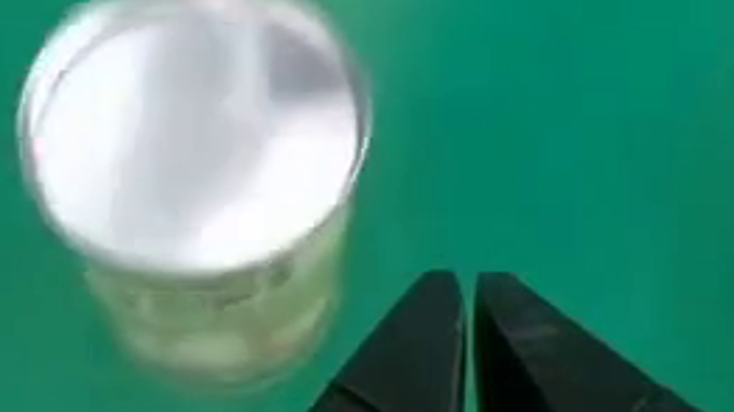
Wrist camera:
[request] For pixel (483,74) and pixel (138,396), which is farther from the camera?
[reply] pixel (483,74)
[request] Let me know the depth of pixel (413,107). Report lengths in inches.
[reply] about 11.5 inches
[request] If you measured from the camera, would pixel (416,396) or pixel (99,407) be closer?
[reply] pixel (416,396)
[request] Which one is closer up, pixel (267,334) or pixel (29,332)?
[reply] pixel (267,334)
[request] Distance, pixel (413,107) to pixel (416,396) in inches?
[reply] about 8.7 inches
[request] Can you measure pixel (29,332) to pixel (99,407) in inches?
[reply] about 1.2 inches
